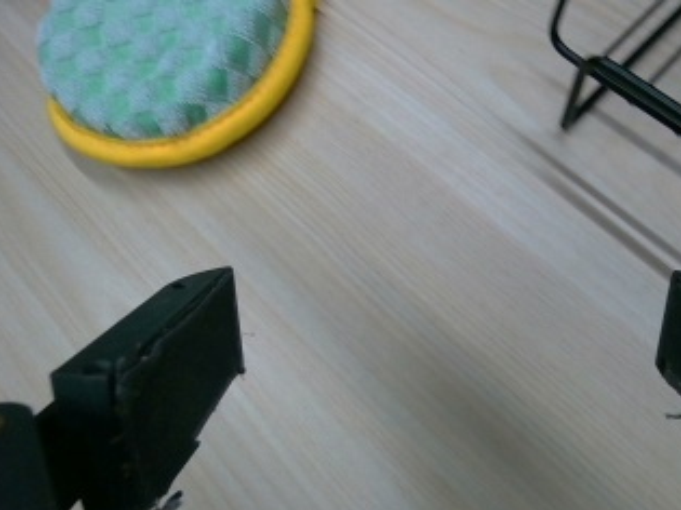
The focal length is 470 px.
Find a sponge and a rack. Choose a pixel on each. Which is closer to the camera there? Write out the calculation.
Sponge: pixel (167, 72), depth ≈ 17.8 cm
Rack: pixel (610, 70), depth ≈ 14.5 cm
Comparison: 14.5 < 17.8
Closer to the camera: rack
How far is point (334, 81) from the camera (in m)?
0.208
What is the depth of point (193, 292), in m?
0.080
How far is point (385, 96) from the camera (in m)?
0.203
